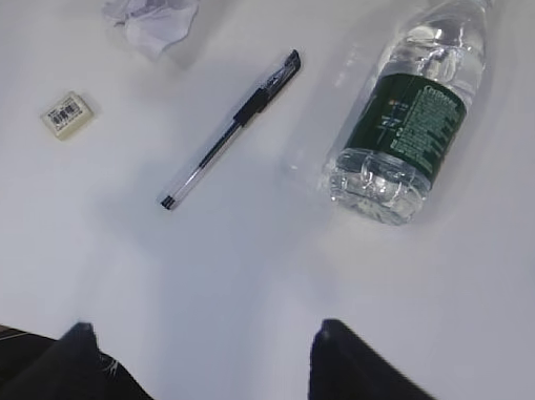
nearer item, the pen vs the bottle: bottle
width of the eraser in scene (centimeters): 3.3
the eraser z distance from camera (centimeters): 38.9
